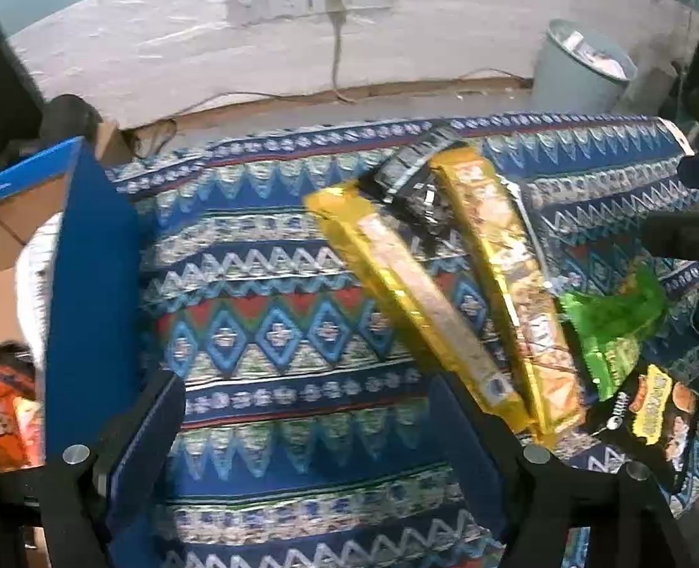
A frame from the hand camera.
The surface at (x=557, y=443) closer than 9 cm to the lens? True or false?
false

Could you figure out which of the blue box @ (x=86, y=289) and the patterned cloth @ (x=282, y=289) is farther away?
the patterned cloth

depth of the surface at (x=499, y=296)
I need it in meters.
0.246 m

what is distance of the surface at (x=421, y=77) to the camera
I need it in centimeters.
87.2 cm

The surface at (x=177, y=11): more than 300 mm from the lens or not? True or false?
true

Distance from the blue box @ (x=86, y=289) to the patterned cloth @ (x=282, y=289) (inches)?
5.2 in

